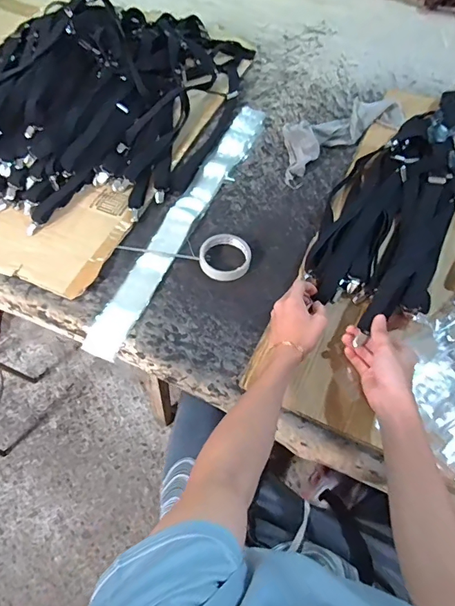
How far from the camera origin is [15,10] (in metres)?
1.21

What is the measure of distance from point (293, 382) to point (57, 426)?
3.511 ft

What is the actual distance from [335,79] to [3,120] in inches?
29.68

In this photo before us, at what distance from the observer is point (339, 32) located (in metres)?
1.14

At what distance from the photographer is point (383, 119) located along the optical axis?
92.3 centimetres

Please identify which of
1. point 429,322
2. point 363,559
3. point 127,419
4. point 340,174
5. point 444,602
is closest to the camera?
point 444,602

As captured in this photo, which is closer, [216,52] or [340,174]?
[340,174]

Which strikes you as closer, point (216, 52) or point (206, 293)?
point (206, 293)

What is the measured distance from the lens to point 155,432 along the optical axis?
1344mm

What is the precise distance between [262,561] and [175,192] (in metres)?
0.66

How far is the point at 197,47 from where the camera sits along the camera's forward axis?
40.90 inches

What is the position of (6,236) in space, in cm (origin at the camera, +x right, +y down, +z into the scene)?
(-42.0, -12.5, 75.1)

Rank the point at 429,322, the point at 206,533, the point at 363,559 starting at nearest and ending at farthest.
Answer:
the point at 206,533 → the point at 363,559 → the point at 429,322

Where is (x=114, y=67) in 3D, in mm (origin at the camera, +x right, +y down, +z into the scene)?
(-248, -504, 919)

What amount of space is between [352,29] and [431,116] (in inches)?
17.29

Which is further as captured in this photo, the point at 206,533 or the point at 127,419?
the point at 127,419

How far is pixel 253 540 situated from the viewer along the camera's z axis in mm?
544

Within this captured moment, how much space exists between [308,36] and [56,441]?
1.42m

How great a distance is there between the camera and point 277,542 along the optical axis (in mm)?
561

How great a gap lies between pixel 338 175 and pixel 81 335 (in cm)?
59.8

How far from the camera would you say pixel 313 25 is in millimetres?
1177

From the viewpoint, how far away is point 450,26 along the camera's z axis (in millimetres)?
1132

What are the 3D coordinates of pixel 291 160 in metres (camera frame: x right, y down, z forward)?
(0.128, -0.288, 0.885)
